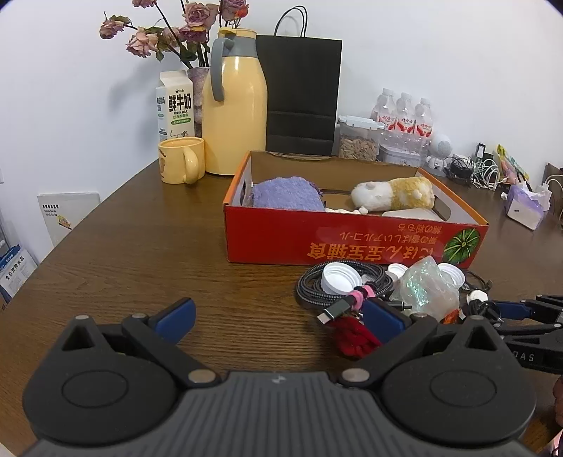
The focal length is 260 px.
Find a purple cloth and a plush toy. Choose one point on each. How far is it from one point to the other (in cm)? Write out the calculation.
Purple cloth: pixel (286, 192), depth ≈ 36.0 cm
Plush toy: pixel (394, 194), depth ≈ 39.0 cm
Difference across the image ≈ 17.3 cm
Depth difference = 39.0 - 36.0 = 3.0 cm
Total distance = sqrt(difference across the image^2 + depth difference^2) = sqrt(17.3^2 + 3.0^2) = 17.6 cm
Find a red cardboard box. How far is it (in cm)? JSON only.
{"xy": [355, 243], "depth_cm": 27.2}
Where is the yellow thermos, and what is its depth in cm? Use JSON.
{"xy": [234, 105], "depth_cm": 45.9}
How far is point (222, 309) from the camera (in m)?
0.234
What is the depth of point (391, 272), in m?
0.275
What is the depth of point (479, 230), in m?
0.263
